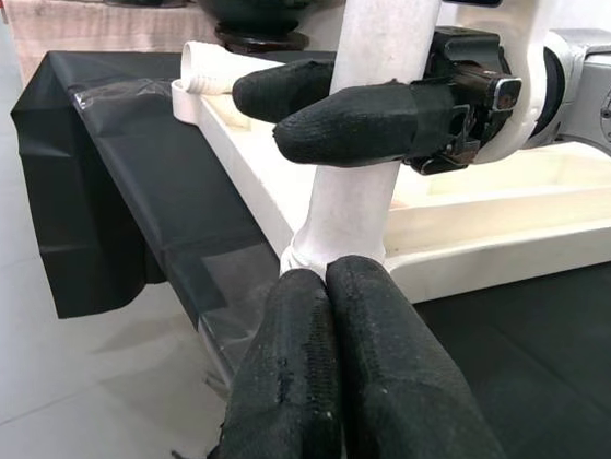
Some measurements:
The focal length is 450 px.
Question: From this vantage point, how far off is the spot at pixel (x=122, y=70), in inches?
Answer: 22 inches.

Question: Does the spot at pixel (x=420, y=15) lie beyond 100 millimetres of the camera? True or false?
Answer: True.

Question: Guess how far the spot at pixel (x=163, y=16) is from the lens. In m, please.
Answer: 1.15 metres.

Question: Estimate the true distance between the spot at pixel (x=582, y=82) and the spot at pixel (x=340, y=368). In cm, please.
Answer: 22 centimetres.

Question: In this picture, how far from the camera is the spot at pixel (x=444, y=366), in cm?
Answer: 6 centimetres.

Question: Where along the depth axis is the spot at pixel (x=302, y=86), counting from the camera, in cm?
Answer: 19 centimetres.

